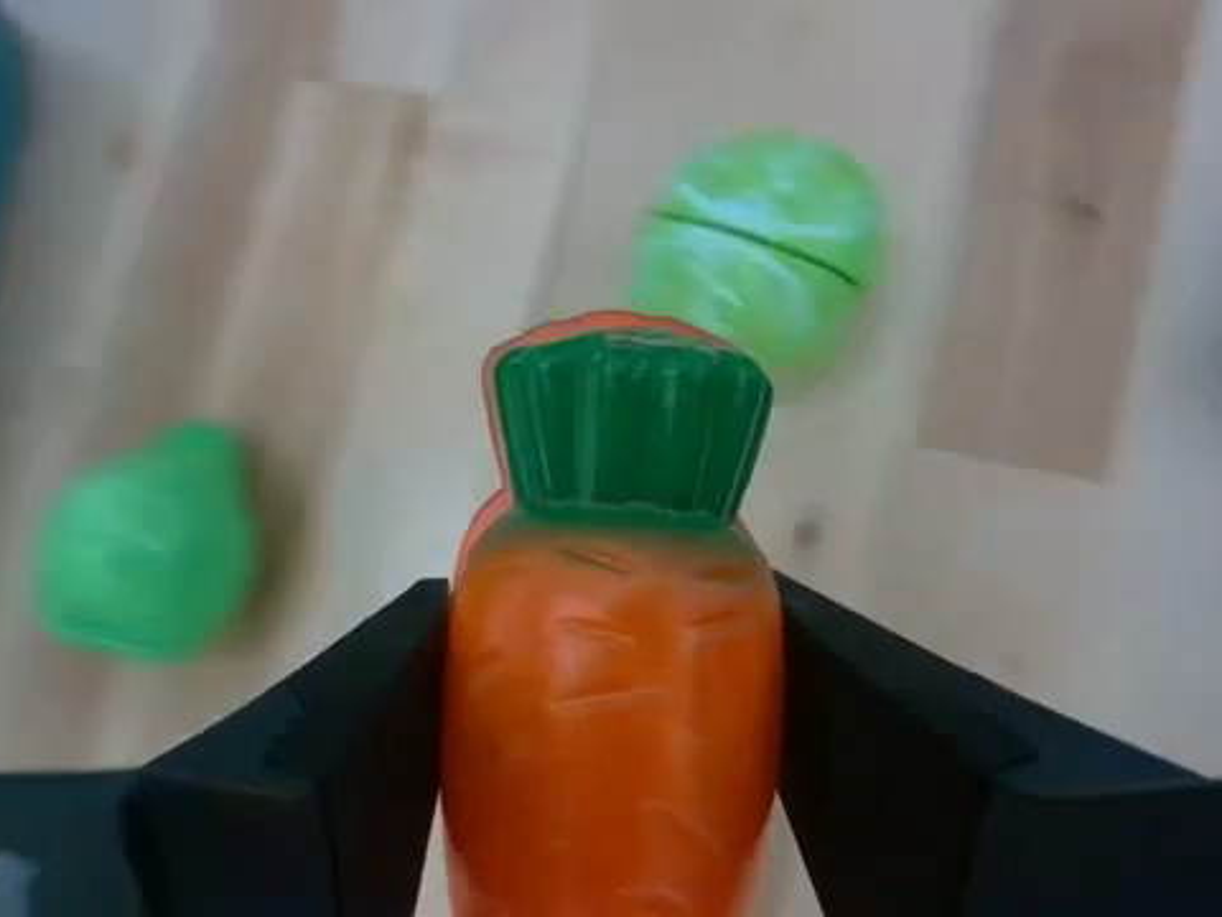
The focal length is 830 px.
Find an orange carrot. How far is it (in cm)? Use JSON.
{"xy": [614, 689], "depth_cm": 7.9}
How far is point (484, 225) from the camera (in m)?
0.222
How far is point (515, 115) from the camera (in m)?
0.224
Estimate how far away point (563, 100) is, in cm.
22.1
